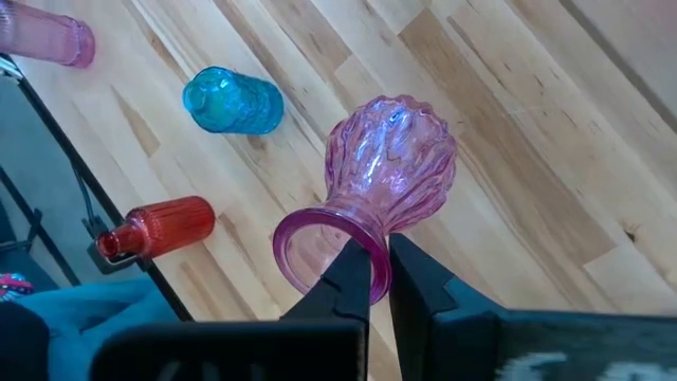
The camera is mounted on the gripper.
**I'd like to know the width of the turquoise bottle at [234, 104]. I need it in cm.**
roughly 5.7 centimetres

**Is the breadth of the red vase at [165, 225] smaller than 10 centimetres? Return a boolean.**
true

**I'd like the distance from the camera to the red vase at [165, 225]. I need it in cm.**
roughly 37.7 centimetres

**Is the tall pink vase at [46, 36] or is the turquoise bottle at [234, 104] the farther one from the camera?**
the tall pink vase

